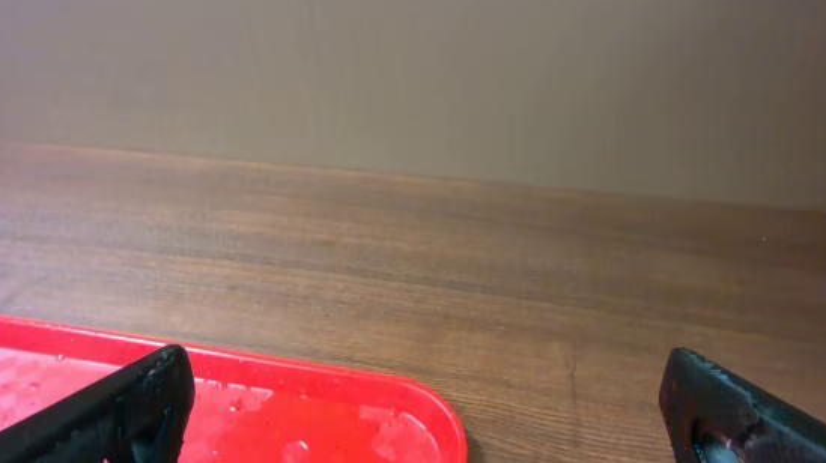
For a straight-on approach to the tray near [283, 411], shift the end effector 8.9 cm to the left and 17.5 cm down.
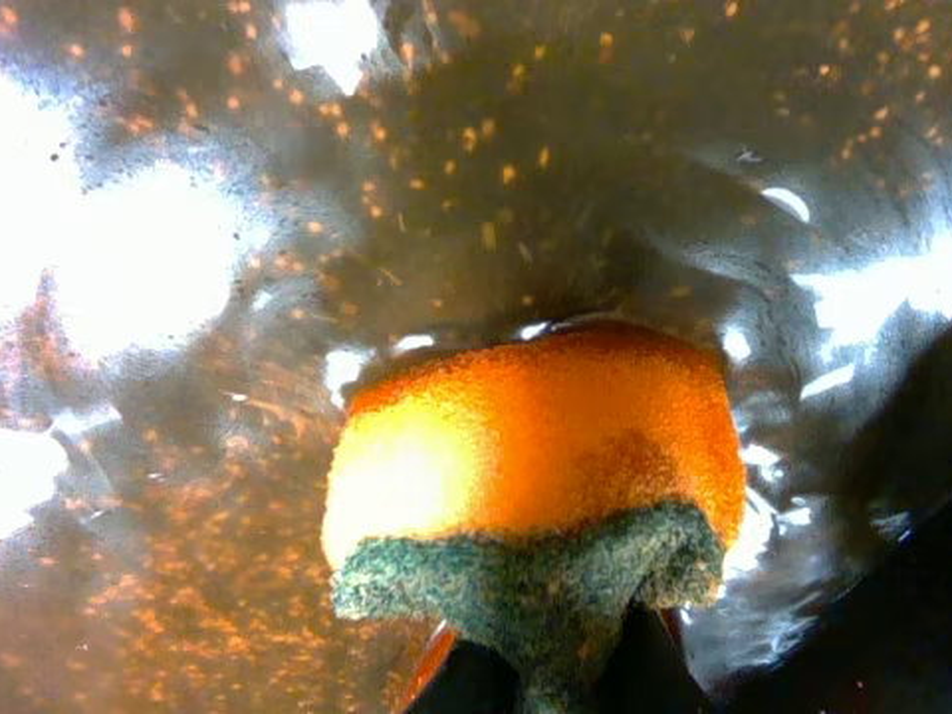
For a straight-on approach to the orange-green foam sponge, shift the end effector 0.2 cm to the left and 3.0 cm up.
